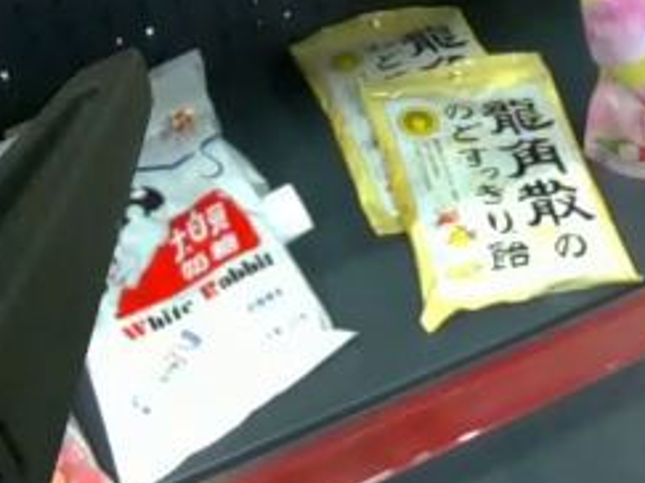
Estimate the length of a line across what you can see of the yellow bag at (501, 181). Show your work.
True size: about 12.1 cm
Opposite edges: (403, 208), (582, 160)
Size in pixels = sqrt((582 - 403)^2 + (208 - 160)^2) = 185 px
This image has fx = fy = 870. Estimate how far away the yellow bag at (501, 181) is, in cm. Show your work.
Distance from the camera = focal length * true size / size in pixels = 870 * 12.1 / 185 = 56.9 cm
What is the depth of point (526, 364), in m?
0.507
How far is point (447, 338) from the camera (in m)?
0.497
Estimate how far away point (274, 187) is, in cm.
57.0
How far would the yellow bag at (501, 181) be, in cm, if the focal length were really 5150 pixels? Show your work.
Distance from the camera = focal length * true size / size in pixels = 5150 * 12.1 / 185 = 336.8 cm
